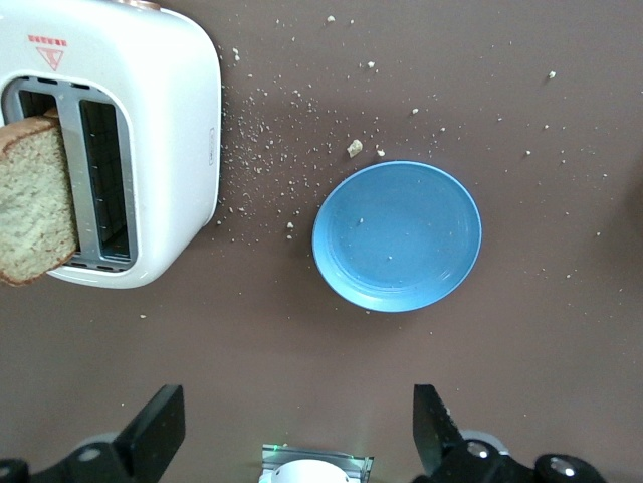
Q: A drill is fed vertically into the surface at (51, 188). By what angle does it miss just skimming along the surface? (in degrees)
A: 8°
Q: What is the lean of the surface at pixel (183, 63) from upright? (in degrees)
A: 2°
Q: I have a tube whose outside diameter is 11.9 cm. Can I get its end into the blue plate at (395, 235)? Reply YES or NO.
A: YES
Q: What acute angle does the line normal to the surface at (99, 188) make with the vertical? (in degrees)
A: 76°
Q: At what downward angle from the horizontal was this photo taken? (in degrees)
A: 63°
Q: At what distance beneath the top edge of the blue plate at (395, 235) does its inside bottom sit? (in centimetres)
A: 1.9 cm
